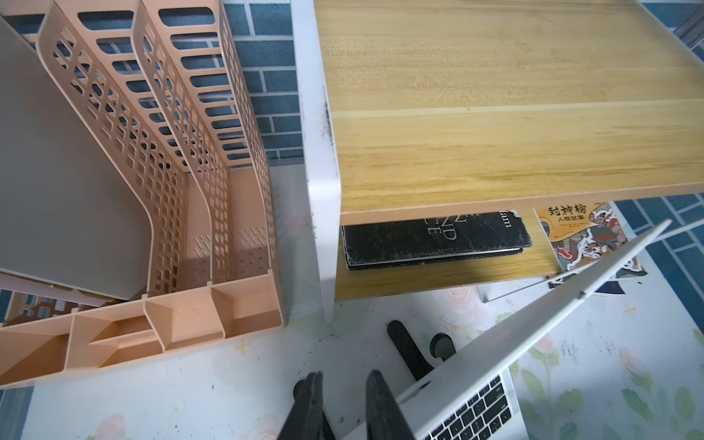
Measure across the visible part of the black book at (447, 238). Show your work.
Actual size ≈ 22.0 cm
Edge pixels: (344, 248), (526, 231)
Size in pixels = √((526 − 344)² + (248 − 231)²) = 183 px
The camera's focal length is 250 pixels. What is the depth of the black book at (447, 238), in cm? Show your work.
Depth = focal length × actual size / size in pixels = 250 × 22.0 / 183 = 30.1 cm
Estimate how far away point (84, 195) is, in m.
0.28
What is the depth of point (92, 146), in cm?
31.0
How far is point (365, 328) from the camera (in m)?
0.41
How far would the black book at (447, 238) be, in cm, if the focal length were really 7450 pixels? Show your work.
Depth = focal length × actual size / size in pixels = 7450 × 22.0 / 183 = 895.6 cm
